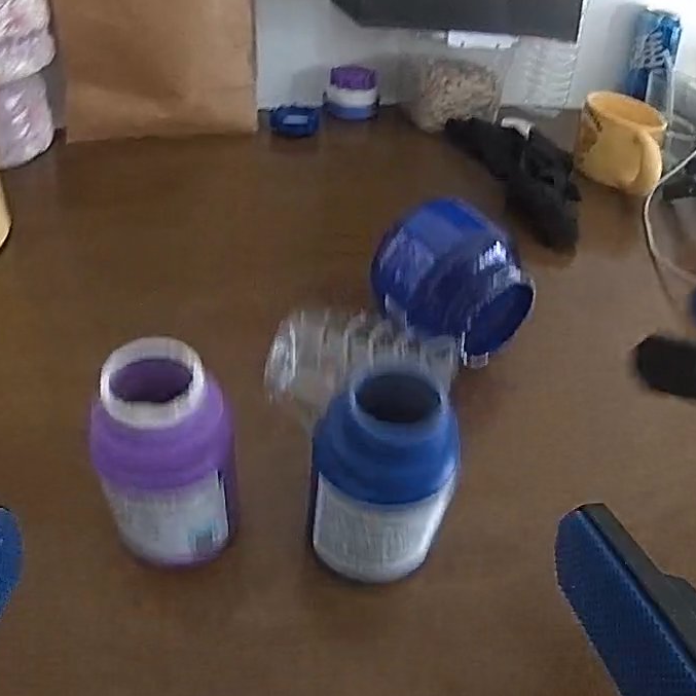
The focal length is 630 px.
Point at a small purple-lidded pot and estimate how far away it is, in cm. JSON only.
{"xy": [162, 428], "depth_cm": 22.9}
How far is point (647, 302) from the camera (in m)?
0.44
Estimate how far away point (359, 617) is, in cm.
26.3
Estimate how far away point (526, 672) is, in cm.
23.8
